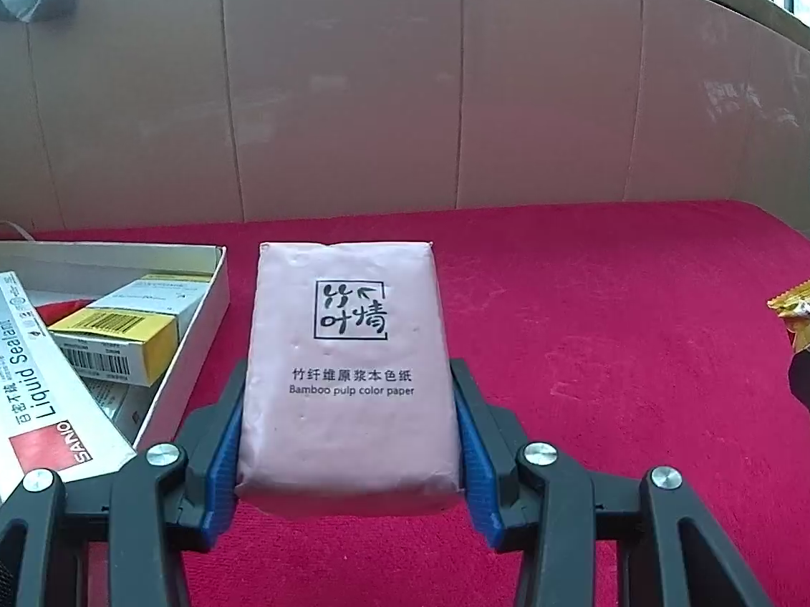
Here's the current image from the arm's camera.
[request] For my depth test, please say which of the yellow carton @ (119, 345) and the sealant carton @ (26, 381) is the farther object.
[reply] yellow carton
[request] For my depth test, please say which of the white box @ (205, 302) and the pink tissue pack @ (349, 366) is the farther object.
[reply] white box
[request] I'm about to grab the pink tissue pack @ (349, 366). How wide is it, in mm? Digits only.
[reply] 43
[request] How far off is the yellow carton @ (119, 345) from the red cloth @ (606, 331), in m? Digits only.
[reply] 0.257
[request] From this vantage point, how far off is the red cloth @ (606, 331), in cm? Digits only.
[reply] 23.0
